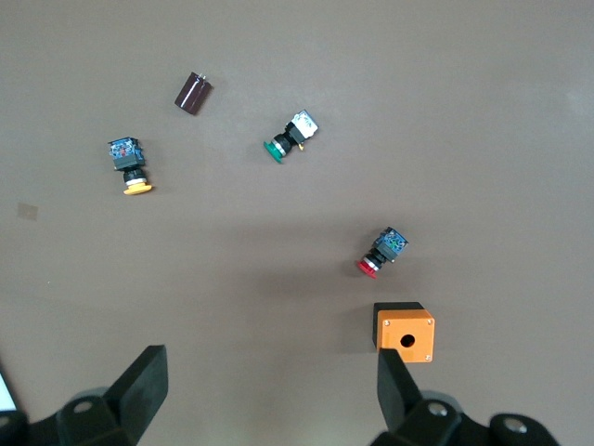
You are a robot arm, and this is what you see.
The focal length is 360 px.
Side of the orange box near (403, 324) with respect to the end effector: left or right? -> Right.
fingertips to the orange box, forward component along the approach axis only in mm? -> 353 millimeters.
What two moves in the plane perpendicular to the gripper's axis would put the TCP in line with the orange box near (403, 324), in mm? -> Right by 168 millimeters; down by 131 millimeters.
